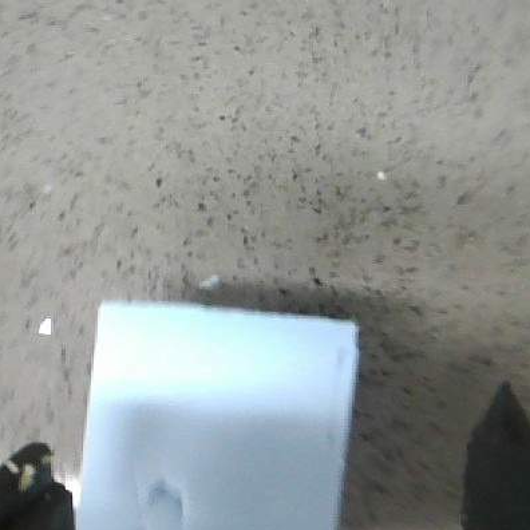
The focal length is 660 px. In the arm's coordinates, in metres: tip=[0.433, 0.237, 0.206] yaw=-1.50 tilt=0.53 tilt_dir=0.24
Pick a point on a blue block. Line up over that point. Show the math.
Blue block: pixel (220, 407)
Going straight down, the gripper lands at: (278, 472)
Offset right in the image ~ -0.013 m
Offset up in the image ~ 0.014 m
Image right, in the arm's axes = (cos(yaw), sin(yaw)) = (cos(-1.50), sin(-1.50)) = (0.071, -0.997)
Image up, in the arm's axes = (-sin(yaw), cos(yaw)) = (0.997, 0.071)
Move = offset right * image right + offset up * image up = -0.013 * (0.071, -0.997) + 0.014 * (0.997, 0.071) = (0.013, 0.014) m
Goal = tip + move = (0.433, 0.237) + (0.013, 0.014) = (0.446, 0.251) m
Distance to move = sqrt(0.013**2 + 0.014**2) = 0.019 m
Lined up before moving (within 0.02 m)? 0.019 < 0.02, so yes
